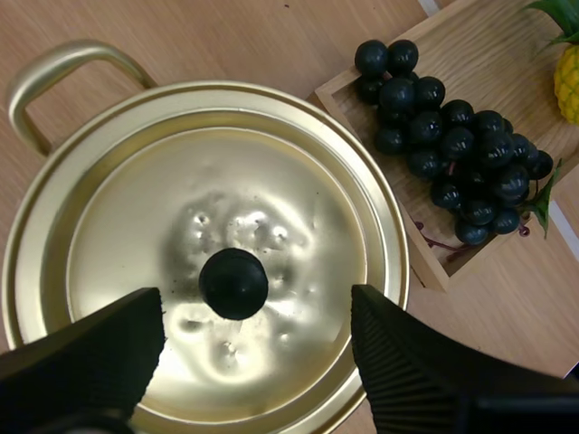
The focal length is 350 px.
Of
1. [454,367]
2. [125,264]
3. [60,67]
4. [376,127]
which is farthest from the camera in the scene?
[376,127]

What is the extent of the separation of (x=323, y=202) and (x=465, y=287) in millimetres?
167

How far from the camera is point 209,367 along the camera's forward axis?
0.152 metres

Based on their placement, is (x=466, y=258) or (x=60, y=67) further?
(x=466, y=258)

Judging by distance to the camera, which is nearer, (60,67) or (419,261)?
(60,67)

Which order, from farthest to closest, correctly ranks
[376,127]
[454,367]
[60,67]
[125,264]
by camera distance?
[376,127]
[125,264]
[60,67]
[454,367]

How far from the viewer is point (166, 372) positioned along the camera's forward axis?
14.9 centimetres

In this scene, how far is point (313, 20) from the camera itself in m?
0.245

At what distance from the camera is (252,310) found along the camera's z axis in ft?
0.442

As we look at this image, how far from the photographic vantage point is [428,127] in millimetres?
209

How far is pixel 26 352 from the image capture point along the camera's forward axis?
7.2 centimetres

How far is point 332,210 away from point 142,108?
0.094m

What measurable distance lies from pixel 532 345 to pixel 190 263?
0.933 feet

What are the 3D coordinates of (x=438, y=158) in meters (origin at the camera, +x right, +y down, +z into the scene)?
(0.087, -0.035, 0.214)

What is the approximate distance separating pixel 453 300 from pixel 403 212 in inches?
3.59

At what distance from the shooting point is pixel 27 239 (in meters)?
0.134

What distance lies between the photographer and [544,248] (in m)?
0.287

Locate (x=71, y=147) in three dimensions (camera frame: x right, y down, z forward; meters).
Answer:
(-0.088, -0.027, 0.136)

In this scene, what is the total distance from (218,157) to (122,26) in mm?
130

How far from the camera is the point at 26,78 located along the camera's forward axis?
12.1 cm

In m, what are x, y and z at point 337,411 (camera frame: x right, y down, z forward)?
(0.019, 0.091, 0.162)

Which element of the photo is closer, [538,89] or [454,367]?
[454,367]

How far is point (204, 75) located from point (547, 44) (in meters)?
0.271
